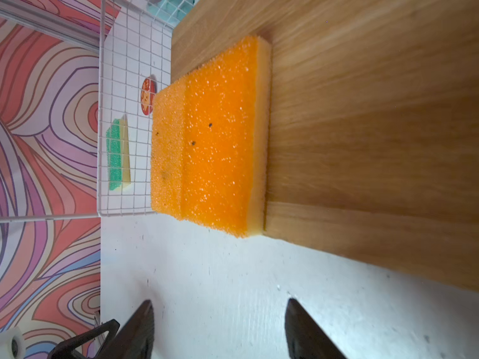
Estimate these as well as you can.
- alignment offset from the gripper axis to the orange sponge near (209, 127): left by 0.002 meters and up by 0.056 meters
- the orange sponge near (209, 127) forward separation from the gripper tips along the tool axis: 0.094 meters
